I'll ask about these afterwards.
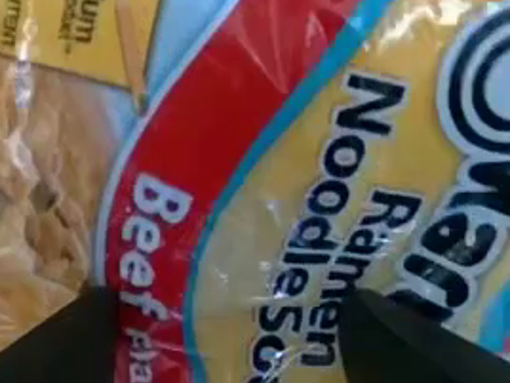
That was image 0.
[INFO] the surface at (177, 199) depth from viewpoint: 4 inches.
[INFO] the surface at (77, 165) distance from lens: 4 inches.
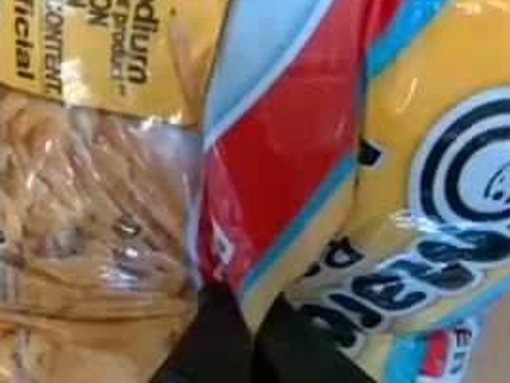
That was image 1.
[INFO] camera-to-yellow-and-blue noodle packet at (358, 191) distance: 4 inches.
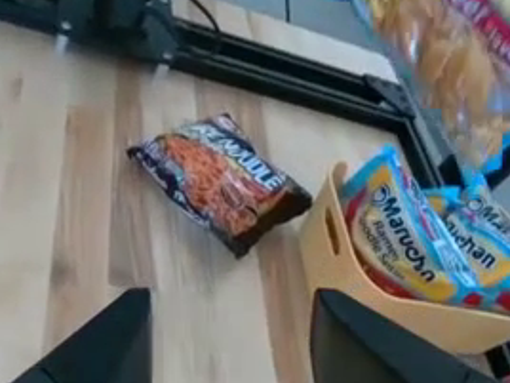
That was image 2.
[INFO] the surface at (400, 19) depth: 13 inches.
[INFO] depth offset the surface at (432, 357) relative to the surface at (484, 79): -9 inches.
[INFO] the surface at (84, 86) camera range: 23 inches.
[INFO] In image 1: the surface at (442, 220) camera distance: 4 inches.
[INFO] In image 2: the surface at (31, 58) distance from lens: 23 inches.
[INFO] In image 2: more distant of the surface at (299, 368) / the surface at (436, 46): The surface at (299, 368).
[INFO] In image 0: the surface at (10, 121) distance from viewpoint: 4 inches.
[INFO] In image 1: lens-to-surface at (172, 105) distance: 4 inches.
